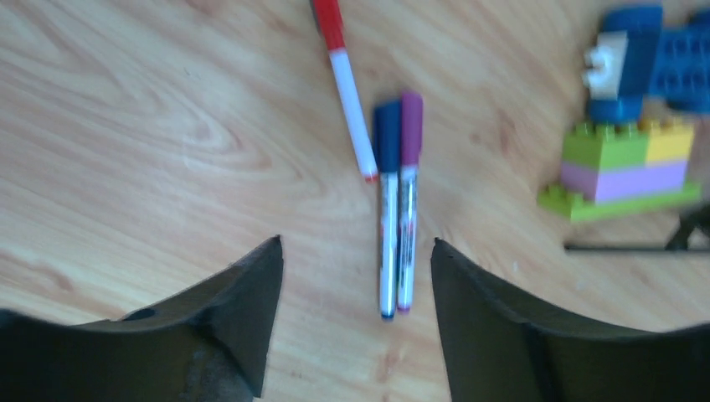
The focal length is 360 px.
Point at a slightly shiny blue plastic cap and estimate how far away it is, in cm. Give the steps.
Location: (388, 110)
Edges: (387, 101), (387, 172)
Apparent size = 172 - 101 = 71 px
Real size ≈ 3.9 cm
Depth = focal length × real size / apparent size = 360 × 3.9 / 71 = 19.8 cm
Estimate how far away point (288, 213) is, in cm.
21.2
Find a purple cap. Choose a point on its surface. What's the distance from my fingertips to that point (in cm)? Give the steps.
Where the fingertips would meet: at (358, 246), depth ≈ 14.9 cm
Purple cap: at (413, 104), depth ≈ 19.6 cm
Forward = object depth - fingertip depth = 19.6 - 14.9 = 4.7 cm
Right of the fingertips ≈ 2.9 cm
Down from the fingertips ≈ -7.2 cm
Total distance = √(forward² + right² + down²) = √(4.7² + 2.9² + (-7.2)²) = 9.1 cm
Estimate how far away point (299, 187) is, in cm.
20.8
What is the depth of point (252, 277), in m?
0.103
